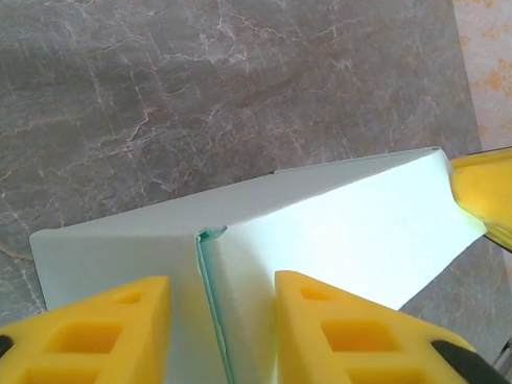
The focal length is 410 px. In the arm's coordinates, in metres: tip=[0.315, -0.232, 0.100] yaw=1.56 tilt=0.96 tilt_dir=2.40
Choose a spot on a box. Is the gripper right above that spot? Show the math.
Box: pixel (343, 225)
Going straight down, the gripper lands at: (217, 294)
Offset right in the image ~ 0.042 m
Offset up in the image ~ 0.015 m
Image right, in the arm's axes = (cos(yaw), sin(yaw)) = (cos(1.56), sin(1.56)) = (0.011, 1.000)
Image up, in the arm's axes = (-sin(yaw), cos(yaw)) = (-1.000, 0.011)
Move = offset right * image right + offset up * image up = 0.042 * (0.011, 1.000) + 0.015 * (-1.000, 0.011) = (-0.015, 0.042) m
New position = tip + move = (0.315, -0.232) + (-0.015, 0.042) = (0.300, -0.190) m
Length of the move = sqrt((-0.015)**2 + 0.042**2) = 0.045 m
Lined up (within 0.02 m)? 0.045 >= 0.02, so no
